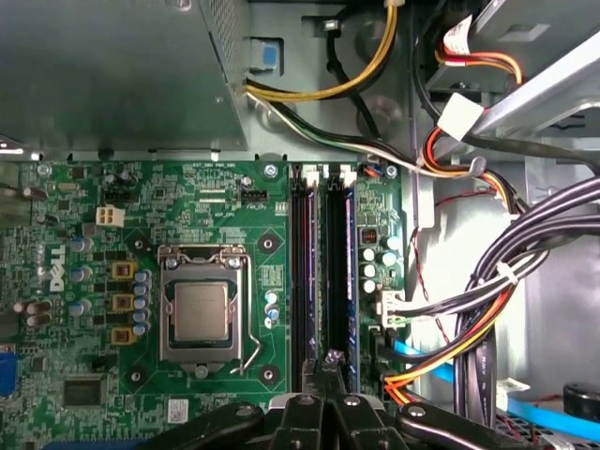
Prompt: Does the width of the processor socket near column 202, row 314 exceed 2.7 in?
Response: no

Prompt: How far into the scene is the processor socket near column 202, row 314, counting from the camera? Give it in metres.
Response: 0.208 m

